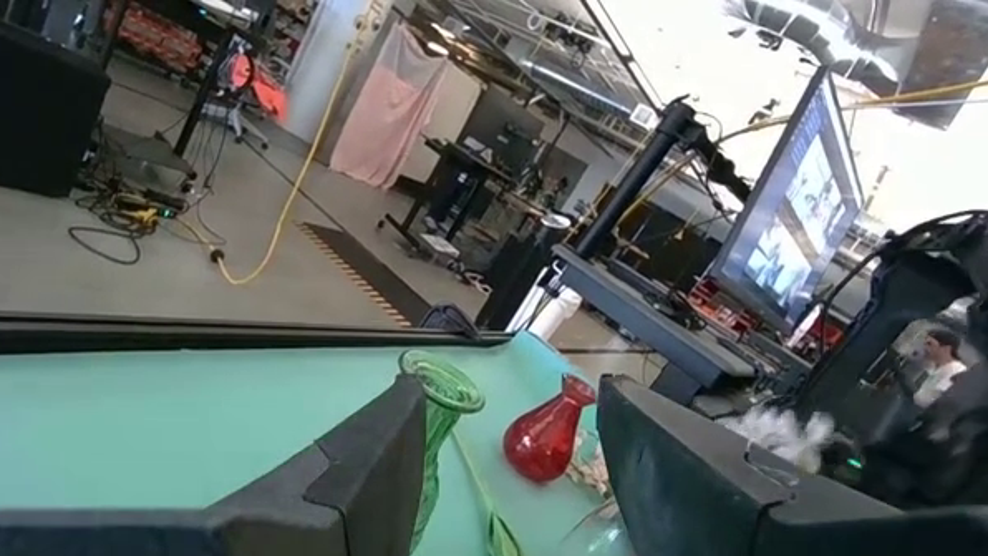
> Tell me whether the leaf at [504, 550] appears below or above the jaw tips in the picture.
Below.
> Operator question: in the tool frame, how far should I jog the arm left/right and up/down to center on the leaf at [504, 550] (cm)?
right 1.6; down 24.0
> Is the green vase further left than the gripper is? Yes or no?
Yes.
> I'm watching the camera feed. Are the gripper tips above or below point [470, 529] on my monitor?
Above.
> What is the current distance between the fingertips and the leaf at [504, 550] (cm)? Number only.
31.4
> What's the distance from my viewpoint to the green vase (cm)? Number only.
27.5
